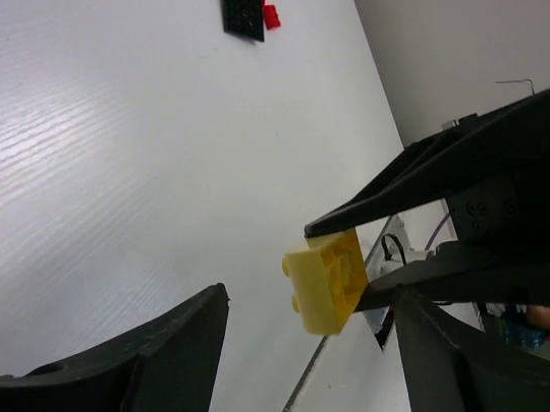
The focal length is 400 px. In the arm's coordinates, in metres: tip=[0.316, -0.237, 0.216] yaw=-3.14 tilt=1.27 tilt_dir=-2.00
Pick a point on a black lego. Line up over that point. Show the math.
Black lego: pixel (241, 15)
Going straight down, the gripper lands at: (308, 294)
Offset right in the picture: about 0.123 m, ignoring height (the point only appears left of the landing spot because of the viewpoint)
Offset up in the picture: about 0.303 m
Picture right, in the arm's axes = (cos(yaw), sin(yaw)) = (cos(-3.14), sin(-3.14)) = (-1.000, -0.002)
Picture up, in the arm's axes = (-sin(yaw), cos(yaw)) = (0.002, -1.000)
Move = offset right * picture right + offset up * picture up = 0.123 * (-1.000, -0.002) + 0.303 * (0.002, -1.000) = (-0.122, -0.303) m
Target = tip + move = (0.316, -0.237) + (-0.122, -0.303) = (0.194, -0.540) m
Distance to move = sqrt((-0.122)^2 + (-0.303)^2) = 0.327 m
Already lined up (within 0.02 m)? 0.327 >= 0.02, so no
